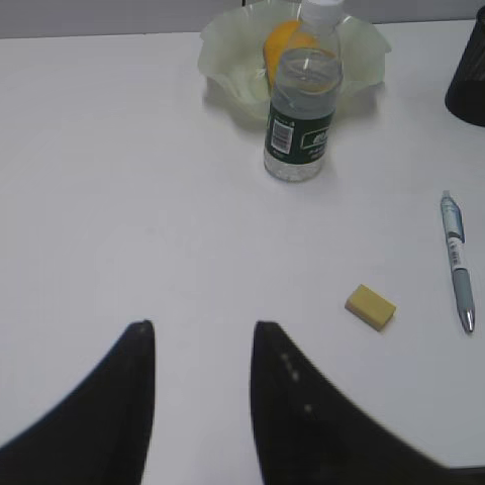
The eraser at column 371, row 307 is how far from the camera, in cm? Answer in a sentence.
The eraser at column 371, row 307 sits 38.5cm from the camera.

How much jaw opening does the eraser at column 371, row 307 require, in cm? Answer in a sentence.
The estimated width of the eraser at column 371, row 307 is 2.3cm.

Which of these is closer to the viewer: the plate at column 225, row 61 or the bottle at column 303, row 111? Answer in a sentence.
Checking the plate at column 225, row 61 against the bottle at column 303, row 111, the one with less depth is the bottle.

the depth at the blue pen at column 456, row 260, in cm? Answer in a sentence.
Looking through the camera, the blue pen at column 456, row 260 is about 41.5cm away.

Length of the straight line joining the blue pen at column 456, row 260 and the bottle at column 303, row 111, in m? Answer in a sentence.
Between the blue pen at column 456, row 260 and the bottle at column 303, row 111, the distance is 0.177m.

